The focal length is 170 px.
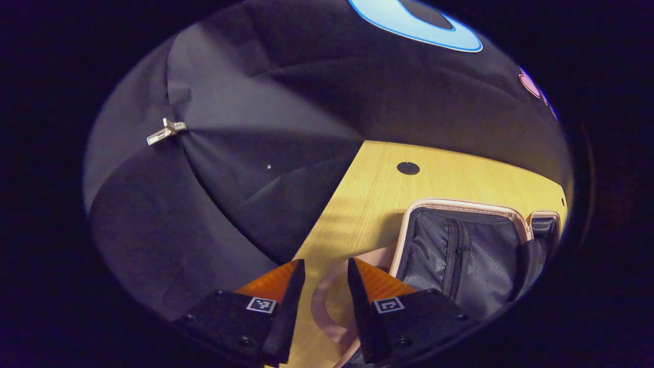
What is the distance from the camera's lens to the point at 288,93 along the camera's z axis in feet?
1.14

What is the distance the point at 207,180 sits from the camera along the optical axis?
0.36 metres

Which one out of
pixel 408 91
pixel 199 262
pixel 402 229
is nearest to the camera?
pixel 402 229

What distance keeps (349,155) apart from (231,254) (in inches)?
20.75

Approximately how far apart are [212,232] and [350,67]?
23.59 inches

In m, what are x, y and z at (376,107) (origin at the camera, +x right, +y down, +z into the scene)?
(0.124, -0.222, 0.344)

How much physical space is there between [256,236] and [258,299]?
0.48 metres

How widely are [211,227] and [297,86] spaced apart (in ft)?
1.63

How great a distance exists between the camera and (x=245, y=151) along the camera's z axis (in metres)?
0.40

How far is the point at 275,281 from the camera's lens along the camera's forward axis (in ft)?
0.31

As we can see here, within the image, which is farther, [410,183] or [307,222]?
[307,222]

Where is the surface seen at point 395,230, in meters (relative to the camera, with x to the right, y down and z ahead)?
(0.114, 0.082, 0.244)

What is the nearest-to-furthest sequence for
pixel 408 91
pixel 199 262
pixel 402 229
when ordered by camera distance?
pixel 402 229
pixel 408 91
pixel 199 262

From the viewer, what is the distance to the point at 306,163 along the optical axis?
493 mm

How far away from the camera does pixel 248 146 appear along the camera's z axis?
0.40m

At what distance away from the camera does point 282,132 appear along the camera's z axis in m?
0.41

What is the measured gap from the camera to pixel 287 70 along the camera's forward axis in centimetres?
29.1

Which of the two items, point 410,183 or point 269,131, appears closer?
point 410,183

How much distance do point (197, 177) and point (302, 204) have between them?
0.35 m

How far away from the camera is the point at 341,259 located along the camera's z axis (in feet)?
0.72

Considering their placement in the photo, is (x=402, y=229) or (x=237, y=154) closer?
(x=402, y=229)

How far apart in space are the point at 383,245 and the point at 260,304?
21.0 cm

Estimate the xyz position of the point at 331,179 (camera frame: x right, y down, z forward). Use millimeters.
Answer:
(17, -27, 543)
